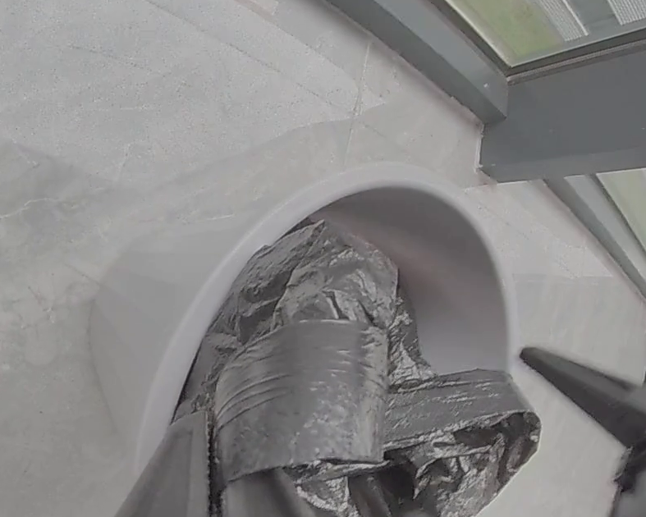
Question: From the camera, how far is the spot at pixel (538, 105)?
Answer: 60.4 centimetres

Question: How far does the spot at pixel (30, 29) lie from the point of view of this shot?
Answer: 26.3 centimetres

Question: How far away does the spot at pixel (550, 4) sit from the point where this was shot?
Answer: 50.3 centimetres

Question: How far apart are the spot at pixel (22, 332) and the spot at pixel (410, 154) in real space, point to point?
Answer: 49.4 centimetres

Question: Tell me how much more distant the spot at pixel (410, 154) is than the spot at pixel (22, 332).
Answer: 28.4 centimetres

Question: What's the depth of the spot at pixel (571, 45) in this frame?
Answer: 55.9 centimetres

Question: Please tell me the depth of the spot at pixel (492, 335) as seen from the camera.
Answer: 25.9 centimetres

